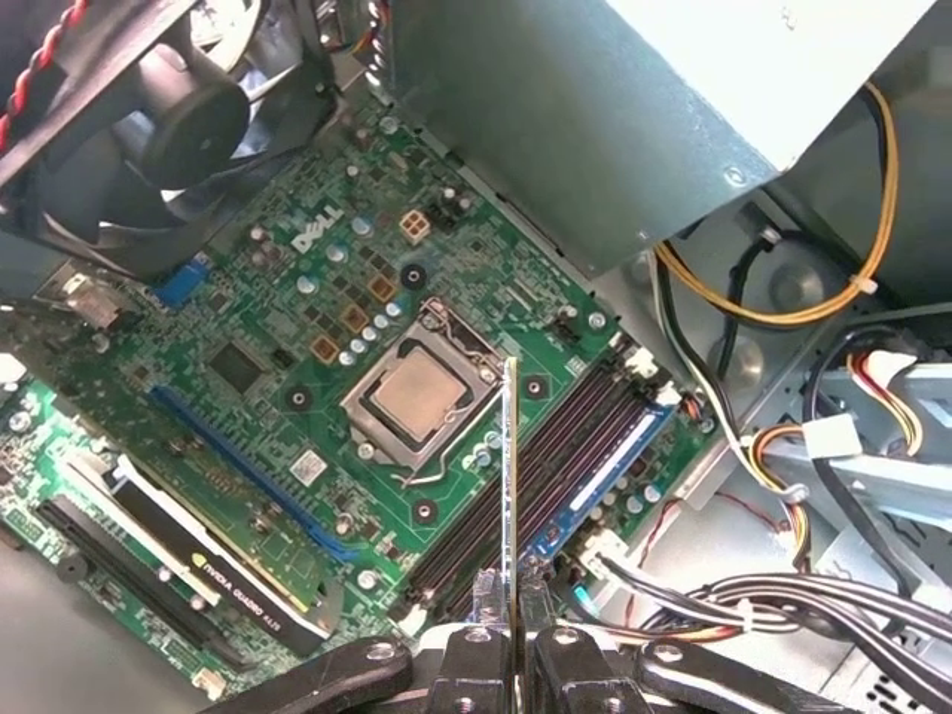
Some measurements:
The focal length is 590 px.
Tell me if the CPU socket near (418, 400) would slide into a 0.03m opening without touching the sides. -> No.
